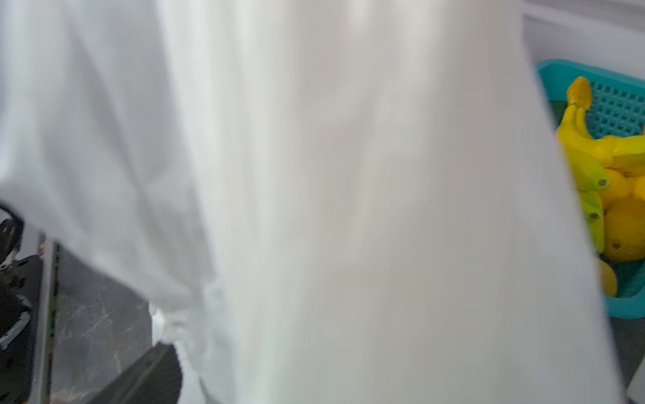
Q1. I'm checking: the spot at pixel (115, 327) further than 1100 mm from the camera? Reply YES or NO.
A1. NO

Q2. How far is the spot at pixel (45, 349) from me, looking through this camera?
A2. Around 46.9 cm.

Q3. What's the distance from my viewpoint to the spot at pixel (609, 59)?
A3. It's 48.6 cm away.

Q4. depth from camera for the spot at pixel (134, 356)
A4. Close to 44.1 cm.

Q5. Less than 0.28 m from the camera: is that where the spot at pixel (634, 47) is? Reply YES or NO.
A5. NO

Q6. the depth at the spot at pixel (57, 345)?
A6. Roughly 46.7 cm.

